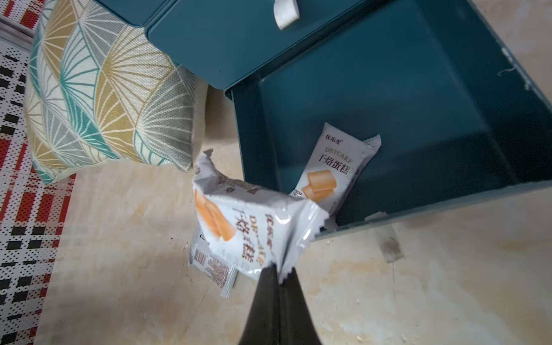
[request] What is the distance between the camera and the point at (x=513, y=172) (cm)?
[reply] 14.3
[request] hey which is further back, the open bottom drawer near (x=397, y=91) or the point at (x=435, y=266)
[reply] open bottom drawer near (x=397, y=91)
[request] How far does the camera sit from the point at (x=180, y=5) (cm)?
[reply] 12.9
